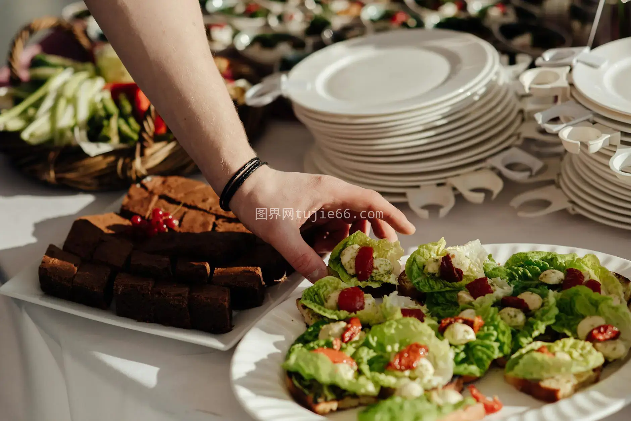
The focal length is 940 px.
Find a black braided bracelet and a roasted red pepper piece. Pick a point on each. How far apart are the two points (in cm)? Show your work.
Black braided bracelet: pixel (238, 181), depth ~ 85.9 cm
Roasted red pepper piece: pixel (408, 357), depth ~ 70.4 cm
Difference in the image plane ~ 19.6 cm
Depth difference = 85.9 - 70.4 = 15.5 cm
Total distance = sqrt(difference in the image plane**2 + depth difference**2) = sqrt(19.6**2 + 15.5**2) = 25.0 cm
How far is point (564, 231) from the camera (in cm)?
90.1
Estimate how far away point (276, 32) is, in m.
1.277
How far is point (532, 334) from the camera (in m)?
0.724
